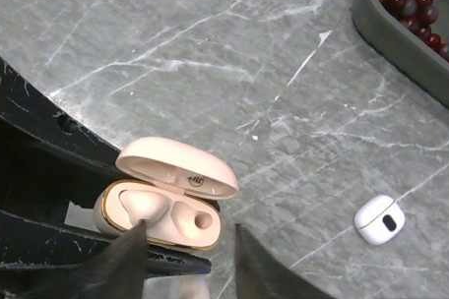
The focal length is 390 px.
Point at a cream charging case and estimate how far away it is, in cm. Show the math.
Pixel: (178, 175)
Edge pixels: (152, 241), (184, 144)
Size in the image = √((184 − 152)² + (241 − 144)²) = 102 px
True size ≈ 4.1 cm
Depth = focal length × true size / size in the image = 390 × 4.1 / 102 = 15.7 cm
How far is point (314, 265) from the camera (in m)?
0.414
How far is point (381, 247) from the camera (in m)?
0.430
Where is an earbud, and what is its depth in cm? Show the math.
Pixel: (148, 206)
Edge pixels: (123, 207), (168, 207)
Size in the image = 168 − 123 = 45 px
True size ≈ 1.8 cm
Depth = focal length × true size / size in the image = 390 × 1.8 / 45 = 15.6 cm
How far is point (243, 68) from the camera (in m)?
0.443
